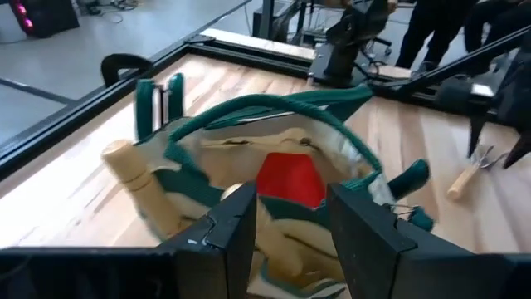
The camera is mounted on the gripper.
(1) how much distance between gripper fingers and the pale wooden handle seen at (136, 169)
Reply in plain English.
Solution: Straight-line range from the fingertips to the pale wooden handle seen at (136, 169): 9.4 cm.
